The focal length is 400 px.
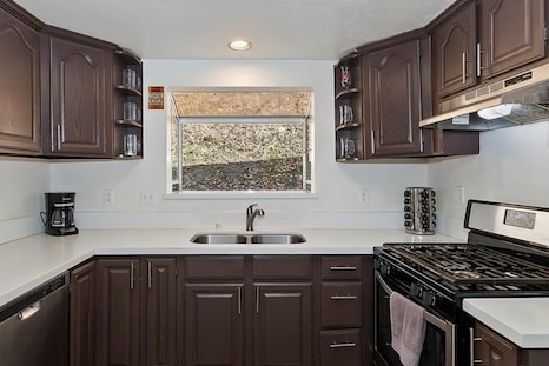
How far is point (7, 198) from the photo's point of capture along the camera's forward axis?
242 cm

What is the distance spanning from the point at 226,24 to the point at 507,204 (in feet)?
5.89

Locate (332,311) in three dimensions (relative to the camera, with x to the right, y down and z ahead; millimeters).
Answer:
(344, 764, 2369)

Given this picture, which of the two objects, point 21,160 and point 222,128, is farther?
point 222,128

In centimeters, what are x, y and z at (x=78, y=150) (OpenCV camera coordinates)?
(-123, -21, 244)

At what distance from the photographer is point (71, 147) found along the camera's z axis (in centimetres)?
240

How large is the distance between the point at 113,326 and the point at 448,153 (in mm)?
2221

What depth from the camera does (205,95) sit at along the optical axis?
10.4 ft

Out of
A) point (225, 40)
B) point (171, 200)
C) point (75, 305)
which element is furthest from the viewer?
point (171, 200)

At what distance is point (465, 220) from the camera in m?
2.40

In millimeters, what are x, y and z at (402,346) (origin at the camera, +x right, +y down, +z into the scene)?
(553, 712, 1740)

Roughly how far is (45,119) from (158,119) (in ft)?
2.80

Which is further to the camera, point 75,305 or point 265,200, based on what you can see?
point 265,200

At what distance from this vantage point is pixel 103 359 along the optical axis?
7.54ft

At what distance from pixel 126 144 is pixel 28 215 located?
82cm

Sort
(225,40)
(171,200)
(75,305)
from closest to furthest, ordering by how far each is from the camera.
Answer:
(75,305), (225,40), (171,200)

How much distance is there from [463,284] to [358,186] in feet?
5.39

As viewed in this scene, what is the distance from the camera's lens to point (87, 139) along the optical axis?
2.48 m

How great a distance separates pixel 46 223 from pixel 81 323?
94cm

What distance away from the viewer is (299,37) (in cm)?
251

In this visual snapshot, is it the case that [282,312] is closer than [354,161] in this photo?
Yes

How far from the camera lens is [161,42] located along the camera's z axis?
8.46 ft

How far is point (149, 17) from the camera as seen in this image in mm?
2147
